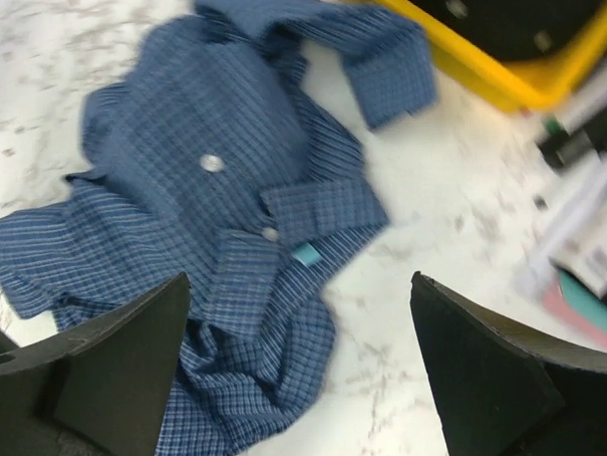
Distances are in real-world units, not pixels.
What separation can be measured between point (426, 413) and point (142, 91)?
36.4 cm

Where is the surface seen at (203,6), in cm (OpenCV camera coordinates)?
(-8.5, -18.9, 33.3)

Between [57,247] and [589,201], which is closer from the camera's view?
[57,247]

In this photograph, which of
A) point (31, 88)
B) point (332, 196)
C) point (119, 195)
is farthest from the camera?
point (31, 88)

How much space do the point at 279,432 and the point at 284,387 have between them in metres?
0.046

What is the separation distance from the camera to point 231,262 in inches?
12.26

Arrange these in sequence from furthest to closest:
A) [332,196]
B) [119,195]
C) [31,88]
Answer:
[31,88]
[332,196]
[119,195]

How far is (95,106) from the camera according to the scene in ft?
1.173

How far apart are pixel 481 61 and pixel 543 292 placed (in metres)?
0.215

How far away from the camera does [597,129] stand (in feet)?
1.184

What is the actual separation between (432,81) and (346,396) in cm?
28.5

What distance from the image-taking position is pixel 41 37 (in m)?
0.412

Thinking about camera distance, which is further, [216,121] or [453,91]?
[453,91]

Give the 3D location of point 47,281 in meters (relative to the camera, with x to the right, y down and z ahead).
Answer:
(-0.196, 0.041, 0.298)

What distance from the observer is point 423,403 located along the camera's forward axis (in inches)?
14.10

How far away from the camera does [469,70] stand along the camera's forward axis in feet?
1.160

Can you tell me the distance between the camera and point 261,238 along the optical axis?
1.049 feet

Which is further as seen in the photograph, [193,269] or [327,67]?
[327,67]

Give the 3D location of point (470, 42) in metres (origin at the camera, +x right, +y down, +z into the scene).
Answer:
(0.149, -0.165, 0.348)

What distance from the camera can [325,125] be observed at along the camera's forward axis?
36.3 cm

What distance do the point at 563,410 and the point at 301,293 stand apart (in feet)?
0.971

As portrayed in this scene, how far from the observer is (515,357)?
0.250 ft

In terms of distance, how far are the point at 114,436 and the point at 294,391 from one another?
0.277m
